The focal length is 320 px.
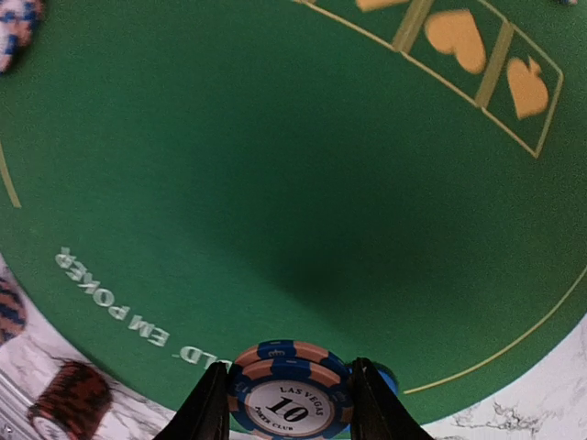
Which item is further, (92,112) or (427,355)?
(427,355)

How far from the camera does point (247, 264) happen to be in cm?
13.4

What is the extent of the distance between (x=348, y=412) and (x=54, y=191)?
0.158 meters

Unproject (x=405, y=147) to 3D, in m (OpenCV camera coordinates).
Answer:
(0.050, -0.030, 0.124)

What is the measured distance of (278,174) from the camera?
0.415 ft

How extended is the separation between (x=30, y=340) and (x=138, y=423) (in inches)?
3.55

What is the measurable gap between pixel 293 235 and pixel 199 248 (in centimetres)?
4.1

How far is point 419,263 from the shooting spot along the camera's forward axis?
0.442 ft

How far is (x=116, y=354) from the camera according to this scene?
0.476ft

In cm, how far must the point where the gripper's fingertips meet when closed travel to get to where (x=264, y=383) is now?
1.4

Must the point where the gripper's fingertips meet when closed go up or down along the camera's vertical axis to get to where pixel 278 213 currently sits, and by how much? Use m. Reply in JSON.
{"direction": "up", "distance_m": 0.054}

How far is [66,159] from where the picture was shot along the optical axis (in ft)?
0.408

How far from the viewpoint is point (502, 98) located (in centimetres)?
11.9

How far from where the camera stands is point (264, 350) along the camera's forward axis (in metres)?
0.083

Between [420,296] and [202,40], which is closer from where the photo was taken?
[202,40]

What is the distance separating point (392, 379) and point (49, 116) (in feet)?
0.725

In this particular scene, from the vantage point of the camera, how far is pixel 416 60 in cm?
11.6

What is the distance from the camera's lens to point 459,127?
0.122 meters

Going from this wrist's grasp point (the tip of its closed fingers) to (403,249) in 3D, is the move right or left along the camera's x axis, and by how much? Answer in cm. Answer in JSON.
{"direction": "right", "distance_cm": 5.1}

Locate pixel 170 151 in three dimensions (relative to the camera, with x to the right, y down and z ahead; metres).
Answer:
(-0.048, -0.028, 0.124)

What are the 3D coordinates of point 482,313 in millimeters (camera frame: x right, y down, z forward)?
(105, 51, 141)

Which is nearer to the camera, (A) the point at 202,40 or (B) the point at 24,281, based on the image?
(A) the point at 202,40

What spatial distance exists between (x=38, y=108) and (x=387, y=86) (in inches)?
6.56

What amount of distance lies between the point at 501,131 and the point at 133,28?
0.176 meters

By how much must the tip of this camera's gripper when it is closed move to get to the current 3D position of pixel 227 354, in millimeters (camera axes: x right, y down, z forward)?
(-30, 15, 50)
